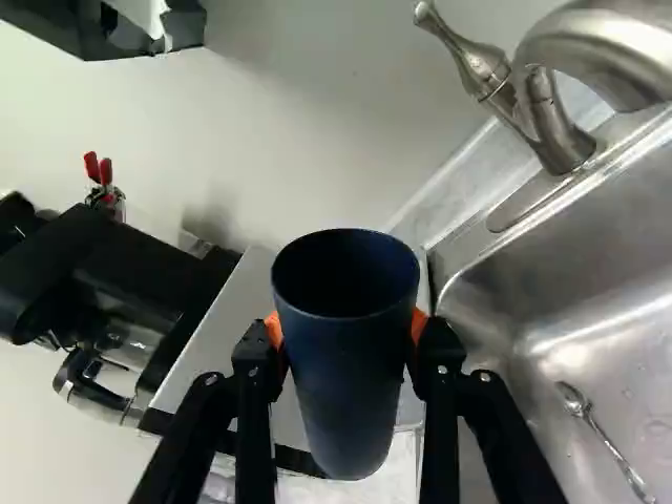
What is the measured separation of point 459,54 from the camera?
0.263 meters

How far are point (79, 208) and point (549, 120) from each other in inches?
28.60

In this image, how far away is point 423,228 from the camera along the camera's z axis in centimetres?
52.1

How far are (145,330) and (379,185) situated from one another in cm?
54.6

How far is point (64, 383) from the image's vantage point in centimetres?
52.0

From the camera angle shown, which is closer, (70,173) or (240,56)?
(240,56)

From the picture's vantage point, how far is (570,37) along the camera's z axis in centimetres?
13.0

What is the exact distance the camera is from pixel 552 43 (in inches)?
5.55

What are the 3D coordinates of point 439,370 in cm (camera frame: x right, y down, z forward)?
(4.5, 5.2, 12.1)

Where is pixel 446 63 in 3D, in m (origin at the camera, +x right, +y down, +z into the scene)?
(0.144, -0.284, 0.355)

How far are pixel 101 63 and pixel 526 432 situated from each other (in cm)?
73.0

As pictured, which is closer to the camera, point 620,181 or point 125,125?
point 620,181

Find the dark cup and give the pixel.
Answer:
(352, 383)

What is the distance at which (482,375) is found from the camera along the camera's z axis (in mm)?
120

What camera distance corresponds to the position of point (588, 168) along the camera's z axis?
294 mm

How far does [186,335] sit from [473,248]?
508 mm

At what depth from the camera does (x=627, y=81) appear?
0.113 meters

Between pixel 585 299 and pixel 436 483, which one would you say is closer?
pixel 436 483
